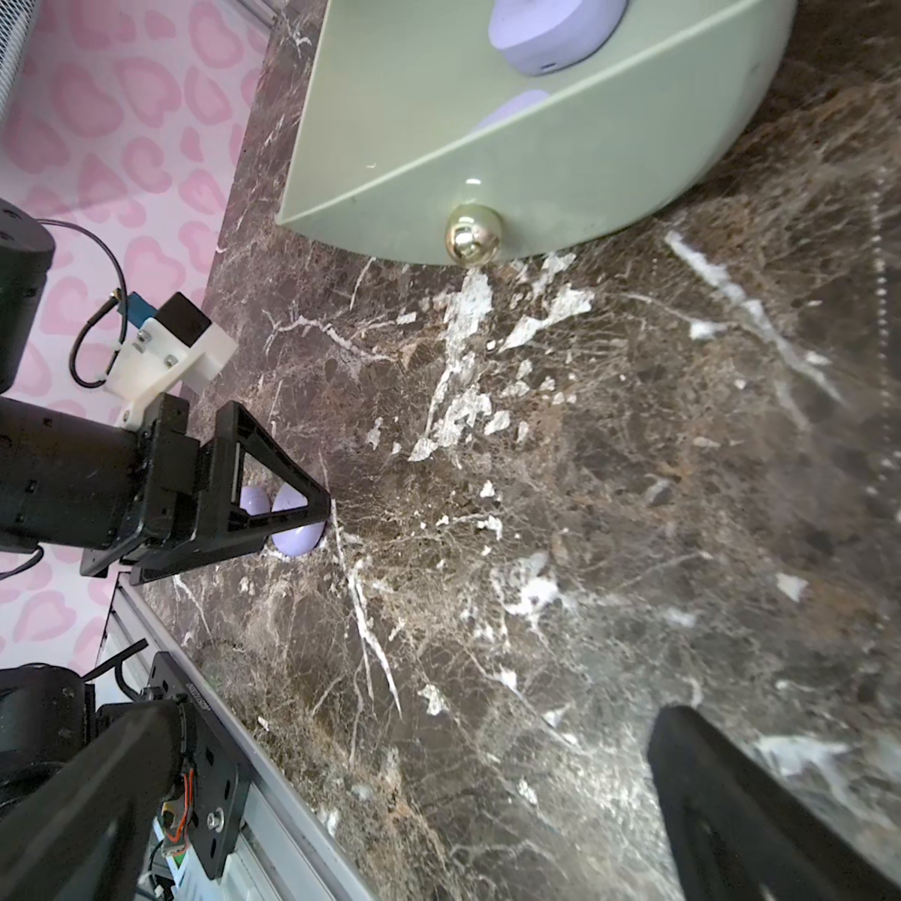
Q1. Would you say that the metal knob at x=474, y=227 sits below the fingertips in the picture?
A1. no

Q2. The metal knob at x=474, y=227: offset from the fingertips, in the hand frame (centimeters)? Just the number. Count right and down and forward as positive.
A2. (3, -7, 15)

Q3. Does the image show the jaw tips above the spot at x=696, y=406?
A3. no

